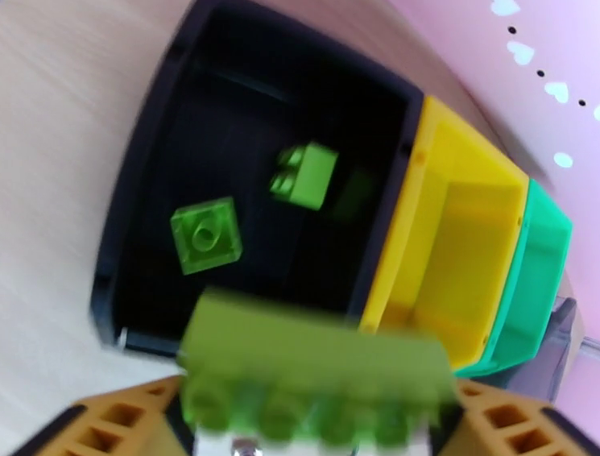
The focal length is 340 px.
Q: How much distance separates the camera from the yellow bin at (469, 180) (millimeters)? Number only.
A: 241
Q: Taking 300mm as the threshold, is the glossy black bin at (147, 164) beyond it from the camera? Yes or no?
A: no
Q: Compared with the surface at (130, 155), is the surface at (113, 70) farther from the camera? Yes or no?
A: yes
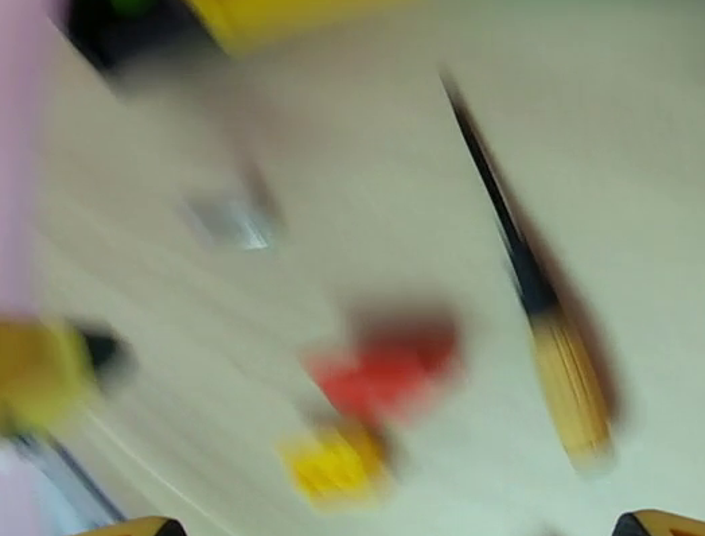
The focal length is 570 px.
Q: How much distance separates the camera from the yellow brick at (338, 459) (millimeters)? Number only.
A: 268
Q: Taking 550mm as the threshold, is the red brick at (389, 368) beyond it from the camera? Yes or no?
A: no
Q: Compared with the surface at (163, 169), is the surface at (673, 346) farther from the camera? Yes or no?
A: no
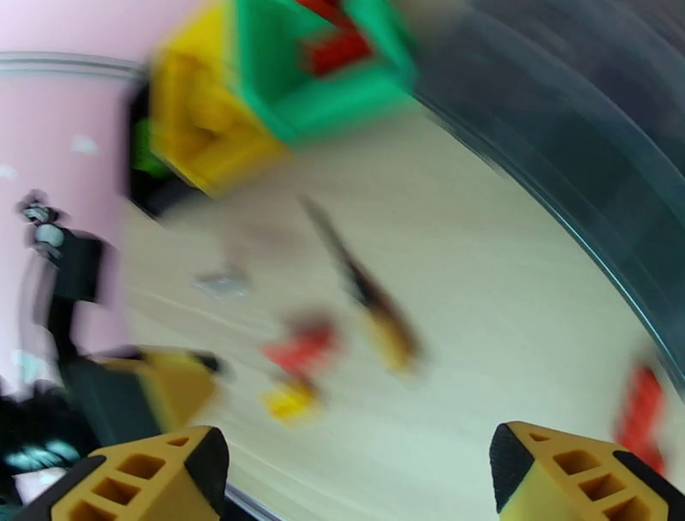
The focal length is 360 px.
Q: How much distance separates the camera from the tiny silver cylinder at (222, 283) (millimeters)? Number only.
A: 349
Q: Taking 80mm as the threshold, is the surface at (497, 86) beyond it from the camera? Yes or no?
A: yes
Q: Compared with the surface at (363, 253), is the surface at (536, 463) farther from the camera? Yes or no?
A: no
